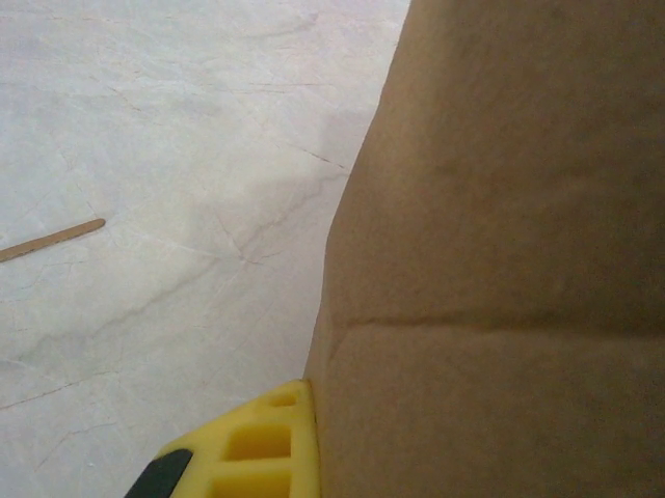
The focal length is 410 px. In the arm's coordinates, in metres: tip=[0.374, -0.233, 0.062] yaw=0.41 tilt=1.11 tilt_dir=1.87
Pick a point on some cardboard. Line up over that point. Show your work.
Cardboard: at (485, 362)
Going straight down, the gripper lands at: (330, 404)
Gap right in the image ≈ 0.008 m
Gap up in the image ≈ -0.009 m (measured in the arm's xy plane; from this camera angle, the point appears above the landing spot)
Image right, in the arm's axes = (cos(yaw), sin(yaw)) = (cos(0.41), sin(0.41)) = (0.917, 0.399)
Image up, in the arm's axes = (-sin(yaw), cos(yaw)) = (-0.399, 0.917)
Move = gap right × image right + gap up × image up = 0.008 × (0.917, 0.399) + (-0.009) × (-0.399, 0.917) = (0.011, -0.005) m
New position = tip + move = (0.374, -0.233) + (0.011, -0.005) = (0.385, -0.238) m
Distance to move = √(0.011² + (-0.005)²) = 0.012 m
Lined up to begin with (within 0.02 m)? 0.012 < 0.02, so yes
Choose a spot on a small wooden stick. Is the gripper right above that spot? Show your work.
Small wooden stick: at (26, 248)
Going straight down, the gripper lands at: (330, 404)
Gap right in the image ≈ -0.102 m
Gap up in the image ≈ 0.061 m
Image right, in the arm's axes = (cos(yaw), sin(yaw)) = (cos(0.41), sin(0.41)) = (0.917, 0.399)
Image up, in the arm's axes = (-sin(yaw), cos(yaw)) = (-0.399, 0.917)
Move = gap right × image right + gap up × image up = -0.102 × (0.917, 0.399) + 0.061 × (-0.399, 0.917) = (-0.118, 0.015) m
New position = tip + move = (0.374, -0.233) + (-0.118, 0.015) = (0.256, -0.218) m
Distance to move = √((-0.118)² + 0.015²) = 0.119 m
Lined up (within 0.02 m)? 0.119 ≥ 0.02, so no
